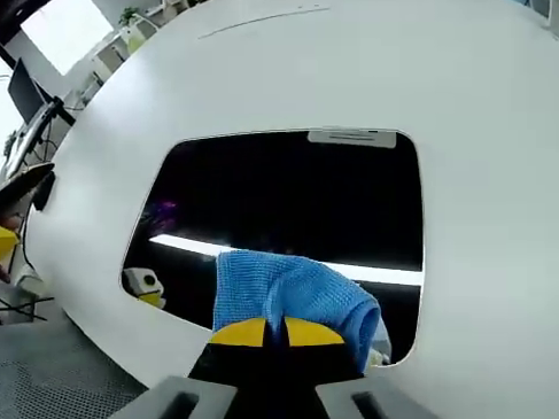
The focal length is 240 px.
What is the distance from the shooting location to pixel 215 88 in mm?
274

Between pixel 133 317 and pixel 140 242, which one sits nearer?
pixel 133 317

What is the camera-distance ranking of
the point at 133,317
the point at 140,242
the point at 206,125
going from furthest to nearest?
the point at 206,125 > the point at 140,242 > the point at 133,317

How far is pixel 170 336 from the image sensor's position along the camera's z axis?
0.145m

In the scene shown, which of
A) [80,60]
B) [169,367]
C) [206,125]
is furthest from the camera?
[80,60]

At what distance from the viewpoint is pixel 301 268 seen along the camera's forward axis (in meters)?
0.114

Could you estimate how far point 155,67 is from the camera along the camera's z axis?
1.411 ft

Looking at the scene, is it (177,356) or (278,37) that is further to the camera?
(278,37)

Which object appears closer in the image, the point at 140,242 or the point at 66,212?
the point at 140,242

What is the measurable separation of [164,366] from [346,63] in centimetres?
33.3

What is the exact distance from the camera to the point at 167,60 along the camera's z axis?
42.5 centimetres

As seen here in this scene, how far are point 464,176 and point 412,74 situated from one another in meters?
0.130

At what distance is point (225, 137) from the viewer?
0.707 ft

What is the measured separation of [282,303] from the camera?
0.107m

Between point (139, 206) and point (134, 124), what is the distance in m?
0.180

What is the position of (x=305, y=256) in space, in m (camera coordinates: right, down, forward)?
(0.016, 0.028, 0.144)

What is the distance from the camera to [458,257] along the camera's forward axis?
117 mm

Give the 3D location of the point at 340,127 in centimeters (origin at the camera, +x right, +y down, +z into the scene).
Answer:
(5.0, -6.5, 18.3)

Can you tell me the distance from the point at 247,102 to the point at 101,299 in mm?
254

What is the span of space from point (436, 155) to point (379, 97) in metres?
0.078

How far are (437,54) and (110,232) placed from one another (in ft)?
1.429

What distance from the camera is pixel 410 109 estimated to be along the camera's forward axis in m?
0.175

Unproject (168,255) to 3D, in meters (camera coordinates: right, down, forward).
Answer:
(-0.088, 0.037, 0.174)
